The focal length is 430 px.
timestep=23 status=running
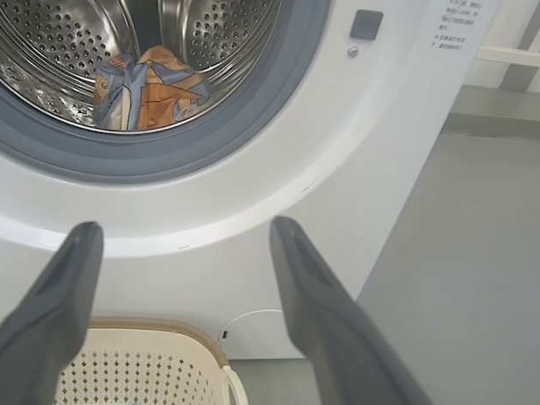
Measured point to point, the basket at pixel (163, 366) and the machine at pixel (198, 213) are 0.194 meters apart.
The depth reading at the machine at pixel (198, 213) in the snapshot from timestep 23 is 0.418 meters.
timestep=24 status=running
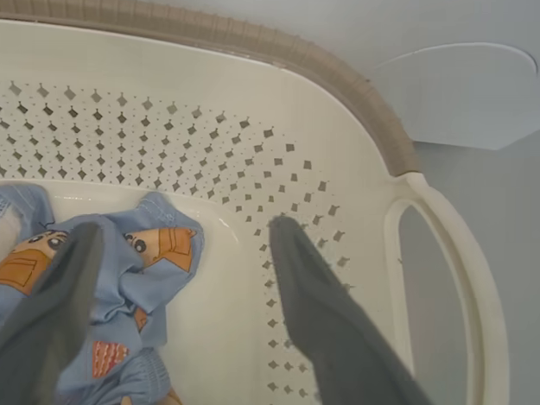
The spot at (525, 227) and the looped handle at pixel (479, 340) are 0.247 meters apart.
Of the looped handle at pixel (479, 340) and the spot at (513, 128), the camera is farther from the spot at (513, 128).
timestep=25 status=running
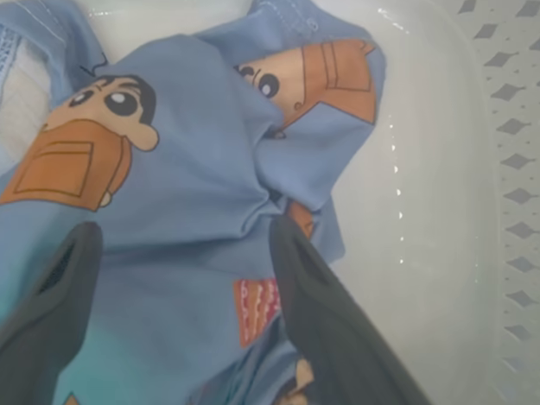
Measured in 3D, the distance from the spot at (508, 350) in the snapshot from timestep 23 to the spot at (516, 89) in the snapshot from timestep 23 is 1.152 meters.
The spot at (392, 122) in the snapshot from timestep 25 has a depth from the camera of 0.145 meters.
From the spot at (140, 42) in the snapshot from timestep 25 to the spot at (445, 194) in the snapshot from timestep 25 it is 0.111 meters.
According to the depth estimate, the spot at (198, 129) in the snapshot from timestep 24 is 0.211 meters from the camera.
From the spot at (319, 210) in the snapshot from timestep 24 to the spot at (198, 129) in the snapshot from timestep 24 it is 0.071 meters.
